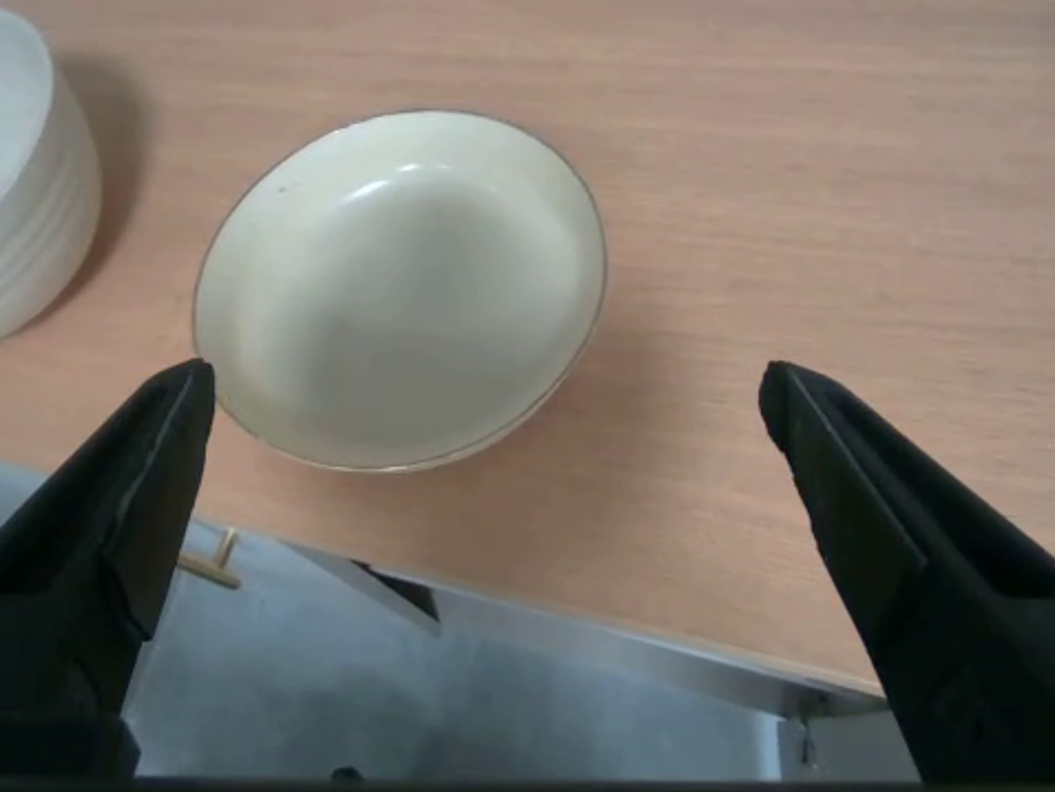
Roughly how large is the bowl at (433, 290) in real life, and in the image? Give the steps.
Actual size ≈ 14.2 cm
Opposite edges: (197, 290), (602, 290)
Size in the image = 602 - 197 = 405 px
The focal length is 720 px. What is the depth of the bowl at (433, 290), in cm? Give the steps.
Distance = focal length · actual size / size in the image = 720 · 14.2 / 405 = 25.2 cm
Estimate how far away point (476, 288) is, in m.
0.260
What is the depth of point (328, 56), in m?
0.324
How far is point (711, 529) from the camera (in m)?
0.214
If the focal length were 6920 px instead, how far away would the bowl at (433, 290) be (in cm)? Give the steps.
Distance = focal length · actual size / size in the image = 6920 · 14.2 / 405 = 242.6 cm
